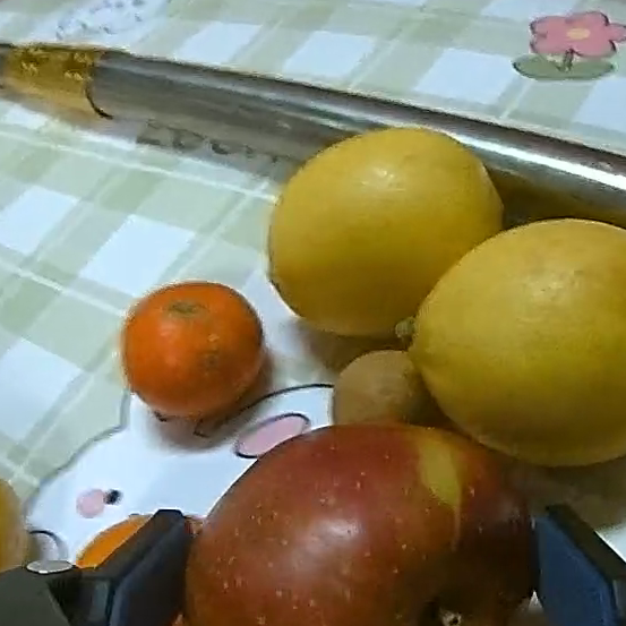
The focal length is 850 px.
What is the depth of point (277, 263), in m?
0.221
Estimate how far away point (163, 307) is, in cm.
22.1
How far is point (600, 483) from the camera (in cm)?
19.3
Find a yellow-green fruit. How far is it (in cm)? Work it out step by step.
Pixel: (549, 346)
Opposite edges: (502, 233), (614, 457)
Size in pixels = √((614 - 502)² + (457 - 233)²) = 250 px
True size ≈ 5.4 cm
Distance = focal length · true size / size in pixels = 850 · 5.4 / 250 = 18.4 cm
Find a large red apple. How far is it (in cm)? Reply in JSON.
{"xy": [360, 576], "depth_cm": 11.7}
